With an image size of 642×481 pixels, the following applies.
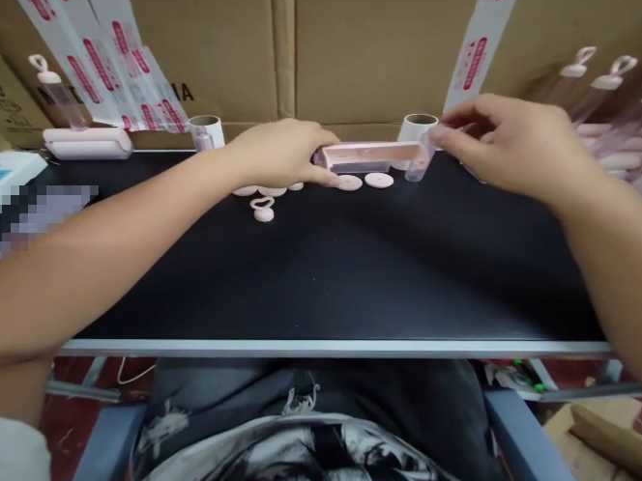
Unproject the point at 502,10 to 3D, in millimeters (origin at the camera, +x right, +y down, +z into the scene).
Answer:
(215, -357, 335)

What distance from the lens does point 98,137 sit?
1.309 ft

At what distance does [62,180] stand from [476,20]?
67.0 centimetres

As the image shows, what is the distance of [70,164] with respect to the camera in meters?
0.43

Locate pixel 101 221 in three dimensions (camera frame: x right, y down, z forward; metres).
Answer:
(-0.150, -0.017, 0.192)

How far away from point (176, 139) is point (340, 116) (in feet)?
0.91

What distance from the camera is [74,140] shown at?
0.40 meters

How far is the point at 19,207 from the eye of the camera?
385 millimetres

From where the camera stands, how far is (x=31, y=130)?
0.41 m

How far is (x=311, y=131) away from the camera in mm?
266

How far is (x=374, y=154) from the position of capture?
34.9cm

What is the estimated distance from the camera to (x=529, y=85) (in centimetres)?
43.3

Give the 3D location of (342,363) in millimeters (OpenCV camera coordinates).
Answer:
(28, 236, 516)

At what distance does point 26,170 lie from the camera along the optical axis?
0.39 meters

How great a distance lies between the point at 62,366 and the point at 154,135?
1033 millimetres
